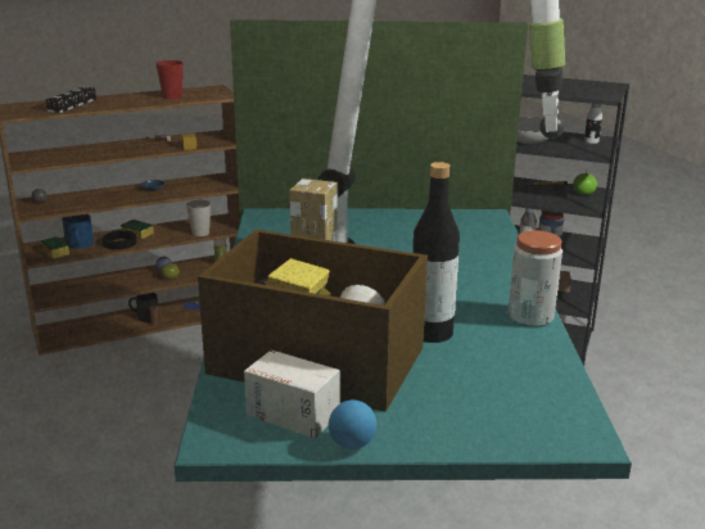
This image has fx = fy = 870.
Operator: Next: the jar at (534, 277) or the spot at pixel (197, 93), which is closer to the camera?
Robot: The jar at (534, 277)
Operator: Next: the spot at pixel (543, 289) or the box at (292, 393), which is closer to the camera?
Robot: The box at (292, 393)
Operator: Next: the spot at pixel (191, 355) or the bottle at (441, 257), which is closer to the camera?
Robot: The bottle at (441, 257)
Operator: Next: the spot at pixel (378, 243) or the spot at pixel (400, 383), which is closer to the camera?
Robot: The spot at pixel (400, 383)
Operator: Next: the spot at pixel (99, 514) or the sponge at (299, 276), which is closer to the camera?
Robot: The sponge at (299, 276)
